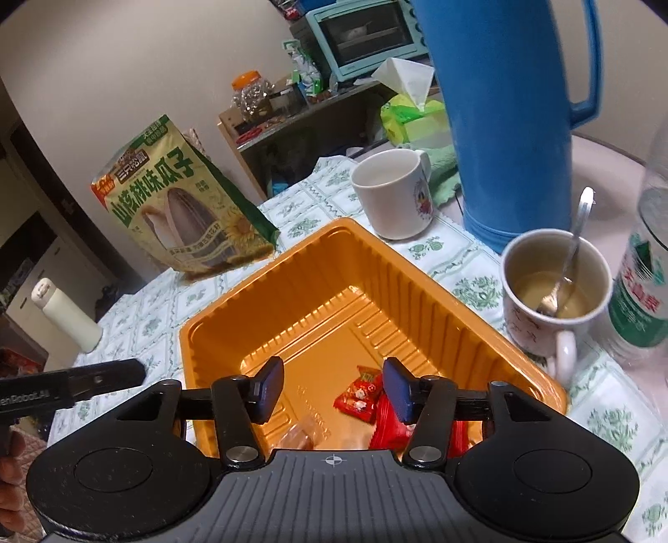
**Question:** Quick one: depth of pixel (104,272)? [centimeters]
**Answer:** 261.7 cm or so.

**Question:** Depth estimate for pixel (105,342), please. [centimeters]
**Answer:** Its depth is about 49.9 cm.

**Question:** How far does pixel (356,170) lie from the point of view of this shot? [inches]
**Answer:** Depth: 13.6 in.

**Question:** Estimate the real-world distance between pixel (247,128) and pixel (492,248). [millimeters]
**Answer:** Close to 966 mm.

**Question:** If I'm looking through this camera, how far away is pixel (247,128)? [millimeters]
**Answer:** Approximately 962 mm.

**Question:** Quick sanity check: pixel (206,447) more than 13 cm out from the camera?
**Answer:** Yes.

